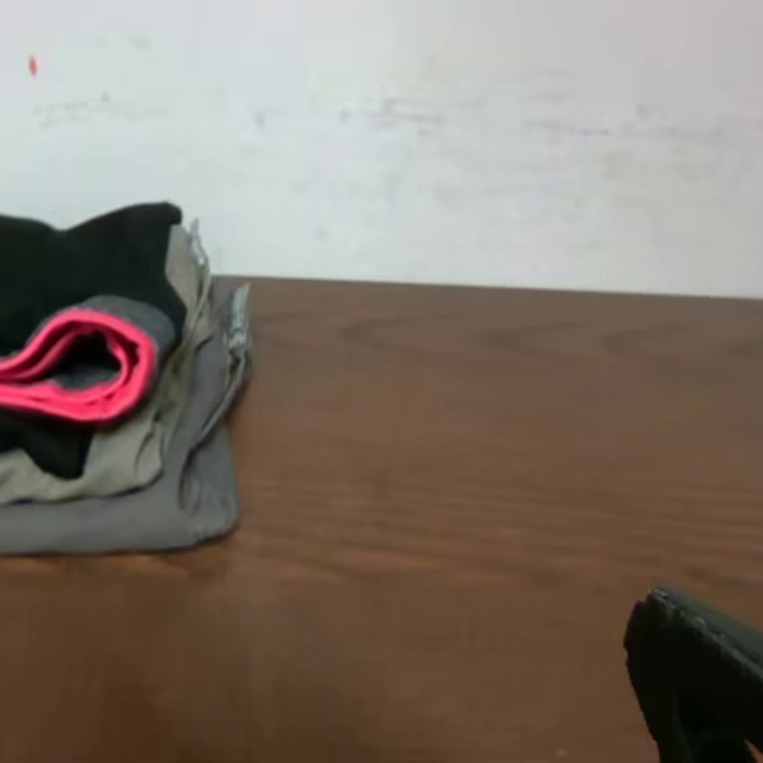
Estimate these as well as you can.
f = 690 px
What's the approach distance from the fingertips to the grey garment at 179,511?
Ignoring sideways offset, the grey garment at 179,511 is ahead of the fingertips along the approach axis by 18.6cm.
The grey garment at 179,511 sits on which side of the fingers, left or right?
To bring the tool in line with the grey garment at 179,511, nudge it left.
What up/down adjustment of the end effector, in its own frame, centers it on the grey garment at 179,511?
The up/down move of the end effector in its own frame that lines it up with the grey garment at 179,511 is 12.0cm down.
